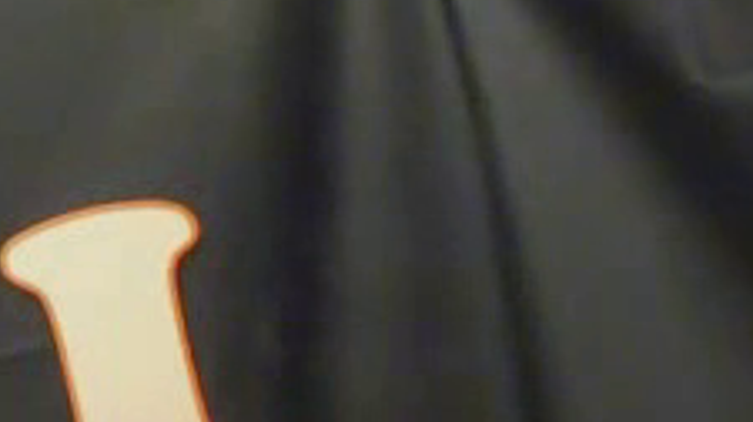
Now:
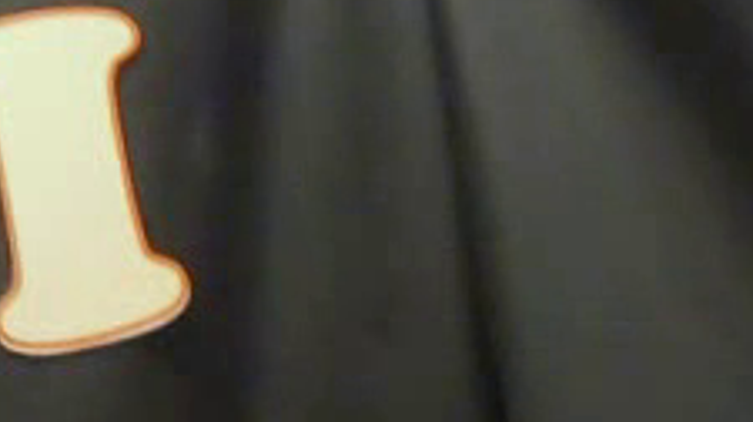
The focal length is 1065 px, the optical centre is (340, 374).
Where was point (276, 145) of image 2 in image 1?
[340, 324]
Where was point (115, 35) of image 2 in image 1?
[174, 228]
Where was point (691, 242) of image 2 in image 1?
out of view
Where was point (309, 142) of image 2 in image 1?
[373, 320]
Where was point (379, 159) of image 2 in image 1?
[444, 335]
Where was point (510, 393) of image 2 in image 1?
out of view
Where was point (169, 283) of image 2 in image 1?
out of view
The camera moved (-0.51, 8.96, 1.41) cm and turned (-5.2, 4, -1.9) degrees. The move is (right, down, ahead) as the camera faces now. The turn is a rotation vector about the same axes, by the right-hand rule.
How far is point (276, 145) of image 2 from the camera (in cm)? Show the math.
Same point in image 1: (340, 324)
Lens distortion: too large to triangulate
Estimated depth ≈ 88.3 cm
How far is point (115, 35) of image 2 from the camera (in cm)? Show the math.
Same point in image 1: (174, 228)
Lens distortion: too large to triangulate
Estimated depth ≈ 83.0 cm
